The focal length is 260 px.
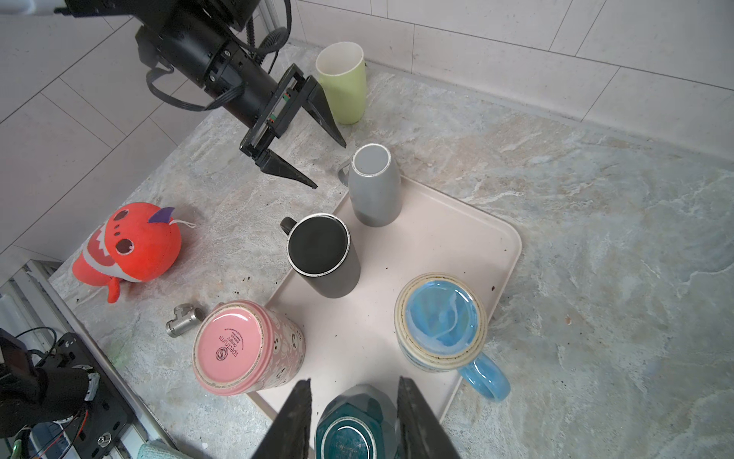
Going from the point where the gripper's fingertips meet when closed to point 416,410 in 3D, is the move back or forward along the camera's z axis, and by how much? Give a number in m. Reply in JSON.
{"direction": "back", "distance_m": 0.019}

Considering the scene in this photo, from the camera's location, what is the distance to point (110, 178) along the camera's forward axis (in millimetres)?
554

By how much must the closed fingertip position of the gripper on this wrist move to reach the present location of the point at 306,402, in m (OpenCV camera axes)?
(-0.014, -0.004, -0.011)

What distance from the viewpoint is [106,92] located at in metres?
0.497

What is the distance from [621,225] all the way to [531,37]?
301 mm

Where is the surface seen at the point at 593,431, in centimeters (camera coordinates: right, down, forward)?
(26.3, 18.6, 28.0)

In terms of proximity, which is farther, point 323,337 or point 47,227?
point 47,227

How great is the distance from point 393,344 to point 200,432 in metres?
0.279

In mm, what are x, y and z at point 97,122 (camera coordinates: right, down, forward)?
(-499, -231, 503)

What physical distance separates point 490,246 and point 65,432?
63.0 centimetres

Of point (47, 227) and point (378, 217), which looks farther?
point (47, 227)

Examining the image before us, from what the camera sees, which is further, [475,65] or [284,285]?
[475,65]

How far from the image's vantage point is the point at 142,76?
0.529m

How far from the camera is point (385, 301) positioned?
1.203ft

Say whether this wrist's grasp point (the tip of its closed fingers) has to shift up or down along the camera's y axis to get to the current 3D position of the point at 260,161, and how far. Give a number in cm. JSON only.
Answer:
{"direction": "up", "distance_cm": 14.5}

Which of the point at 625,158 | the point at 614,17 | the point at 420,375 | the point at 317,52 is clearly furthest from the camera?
the point at 317,52

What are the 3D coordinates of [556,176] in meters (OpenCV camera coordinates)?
(0.316, -0.103, 0.401)

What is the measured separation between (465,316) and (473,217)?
207 mm

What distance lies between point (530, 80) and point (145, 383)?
2.553 ft

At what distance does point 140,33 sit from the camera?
0.775ft

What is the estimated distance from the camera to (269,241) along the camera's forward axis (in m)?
0.441

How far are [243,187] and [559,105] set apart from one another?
0.593 meters

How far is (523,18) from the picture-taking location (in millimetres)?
399

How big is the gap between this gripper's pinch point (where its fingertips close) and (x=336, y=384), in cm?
26.9

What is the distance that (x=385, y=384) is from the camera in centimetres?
32.7

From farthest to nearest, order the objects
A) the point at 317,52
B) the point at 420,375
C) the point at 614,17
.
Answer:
the point at 317,52 > the point at 614,17 > the point at 420,375

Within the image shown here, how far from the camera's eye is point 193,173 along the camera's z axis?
53.4 cm
